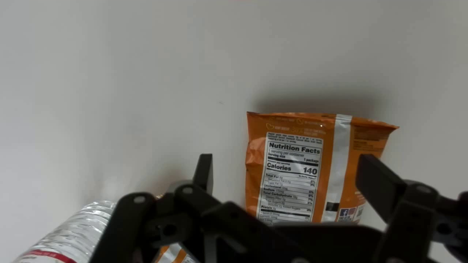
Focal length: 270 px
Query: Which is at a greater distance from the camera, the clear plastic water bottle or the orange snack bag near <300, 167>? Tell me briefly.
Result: It's the orange snack bag.
